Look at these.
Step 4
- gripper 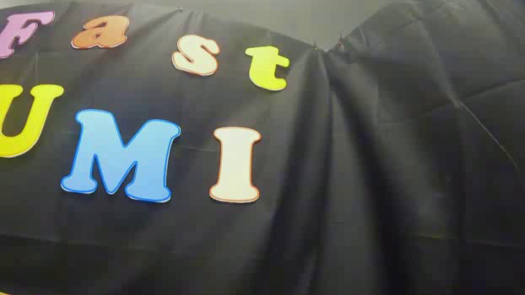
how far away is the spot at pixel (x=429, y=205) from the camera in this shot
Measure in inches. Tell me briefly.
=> Estimated at 24.8in.
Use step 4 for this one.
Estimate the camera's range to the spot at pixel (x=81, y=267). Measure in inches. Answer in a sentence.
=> Its depth is about 23.6in.
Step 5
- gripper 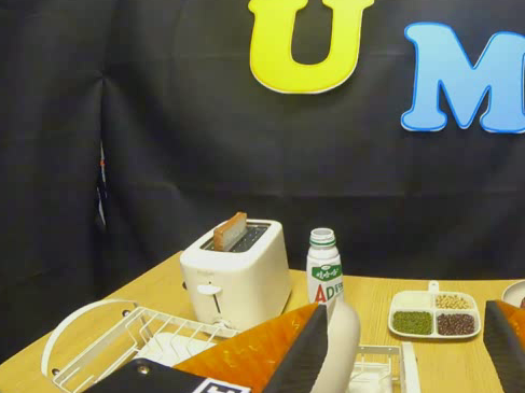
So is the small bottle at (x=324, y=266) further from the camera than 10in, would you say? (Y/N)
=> Y
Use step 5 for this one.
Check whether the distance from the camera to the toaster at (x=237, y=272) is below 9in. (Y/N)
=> N
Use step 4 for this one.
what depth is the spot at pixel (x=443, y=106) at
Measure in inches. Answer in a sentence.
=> The spot at pixel (x=443, y=106) sits about 27.1in away.
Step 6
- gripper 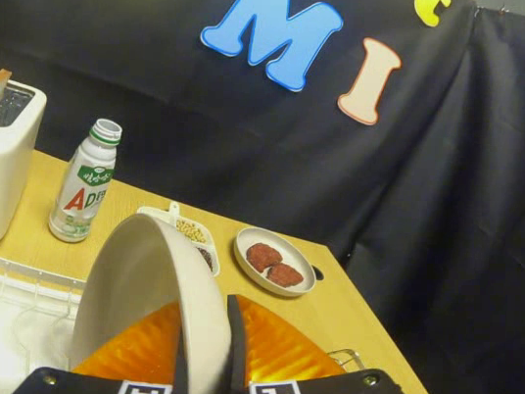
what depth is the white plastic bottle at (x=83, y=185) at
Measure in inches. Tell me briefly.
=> 13.2in from the camera.
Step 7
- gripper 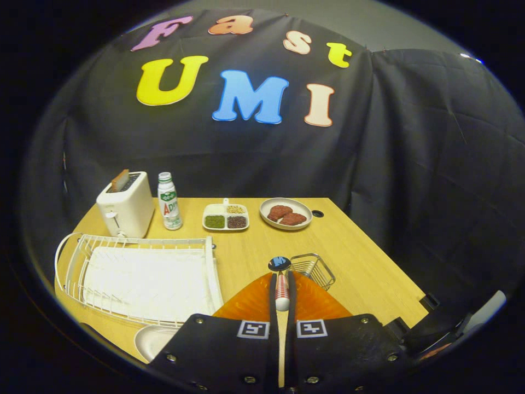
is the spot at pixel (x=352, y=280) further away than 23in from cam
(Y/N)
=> N
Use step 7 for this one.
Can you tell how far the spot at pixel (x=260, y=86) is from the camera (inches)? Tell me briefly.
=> 27.5in or so.
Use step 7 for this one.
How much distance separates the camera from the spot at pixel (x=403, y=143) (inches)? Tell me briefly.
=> About 28.0in from the camera.
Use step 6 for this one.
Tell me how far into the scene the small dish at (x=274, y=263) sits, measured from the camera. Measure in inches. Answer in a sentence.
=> The depth is 24.4in.
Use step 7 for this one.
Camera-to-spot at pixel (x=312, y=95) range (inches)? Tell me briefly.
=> Maybe 30.9in.
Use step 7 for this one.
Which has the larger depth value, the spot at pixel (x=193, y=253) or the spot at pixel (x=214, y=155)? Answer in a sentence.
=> I'd go with the spot at pixel (x=214, y=155).
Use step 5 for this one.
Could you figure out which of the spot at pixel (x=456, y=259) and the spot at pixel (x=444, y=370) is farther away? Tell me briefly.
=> the spot at pixel (x=456, y=259)
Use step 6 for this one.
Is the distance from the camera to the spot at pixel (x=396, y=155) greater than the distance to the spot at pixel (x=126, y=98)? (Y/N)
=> Y
